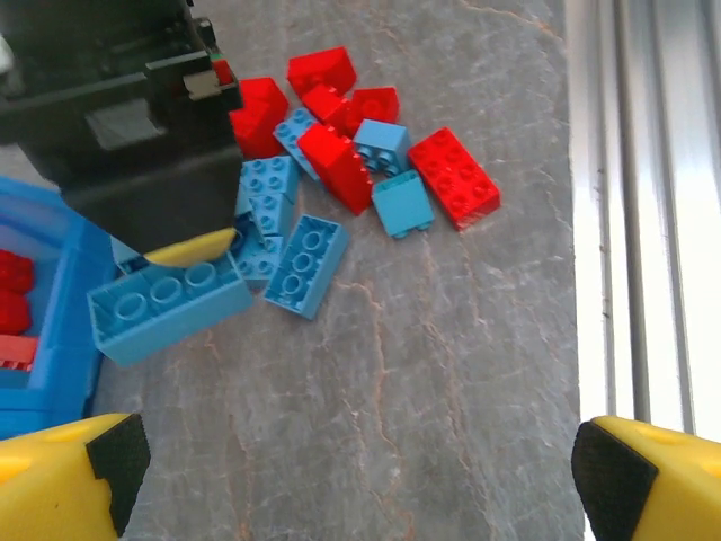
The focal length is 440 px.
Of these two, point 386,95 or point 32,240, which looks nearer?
point 386,95

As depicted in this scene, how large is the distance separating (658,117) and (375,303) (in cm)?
21.0

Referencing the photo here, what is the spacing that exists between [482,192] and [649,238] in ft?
0.315

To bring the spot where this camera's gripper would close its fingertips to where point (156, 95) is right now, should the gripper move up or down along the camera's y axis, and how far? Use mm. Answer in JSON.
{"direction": "up", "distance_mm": 85}

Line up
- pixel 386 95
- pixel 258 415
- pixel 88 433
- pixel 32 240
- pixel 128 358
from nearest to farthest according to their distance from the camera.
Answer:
1. pixel 88 433
2. pixel 128 358
3. pixel 258 415
4. pixel 386 95
5. pixel 32 240

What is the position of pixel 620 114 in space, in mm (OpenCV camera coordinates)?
(170, -101, 282)

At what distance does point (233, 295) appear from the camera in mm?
190

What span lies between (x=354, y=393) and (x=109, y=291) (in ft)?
0.488

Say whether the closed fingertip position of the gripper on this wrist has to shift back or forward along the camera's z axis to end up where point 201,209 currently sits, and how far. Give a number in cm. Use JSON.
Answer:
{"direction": "forward", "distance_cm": 7.0}

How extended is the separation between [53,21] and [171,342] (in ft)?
0.401

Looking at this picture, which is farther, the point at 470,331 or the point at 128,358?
the point at 470,331

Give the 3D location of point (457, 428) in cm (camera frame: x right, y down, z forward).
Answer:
(5.7, 8.7, 24.6)

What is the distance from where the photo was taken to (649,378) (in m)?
0.226

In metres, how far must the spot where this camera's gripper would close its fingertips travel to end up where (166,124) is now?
0.107

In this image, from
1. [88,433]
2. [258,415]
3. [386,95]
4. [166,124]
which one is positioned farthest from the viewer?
[386,95]

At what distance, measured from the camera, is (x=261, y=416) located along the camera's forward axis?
28.6 cm

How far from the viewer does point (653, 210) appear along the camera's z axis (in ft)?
0.830

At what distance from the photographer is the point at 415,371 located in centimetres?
26.4

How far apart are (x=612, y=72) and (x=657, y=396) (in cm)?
20.8

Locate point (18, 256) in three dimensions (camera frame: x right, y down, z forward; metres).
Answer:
(-0.297, -0.013, 0.387)

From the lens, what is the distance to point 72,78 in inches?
4.83

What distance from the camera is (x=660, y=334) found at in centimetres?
23.1

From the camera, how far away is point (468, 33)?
0.340 m

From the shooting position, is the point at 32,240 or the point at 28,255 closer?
the point at 32,240

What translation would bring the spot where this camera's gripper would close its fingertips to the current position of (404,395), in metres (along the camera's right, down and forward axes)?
(0.028, 0.038, 0.168)

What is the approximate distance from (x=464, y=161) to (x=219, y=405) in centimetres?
22.8

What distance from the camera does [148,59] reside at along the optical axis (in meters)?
0.130
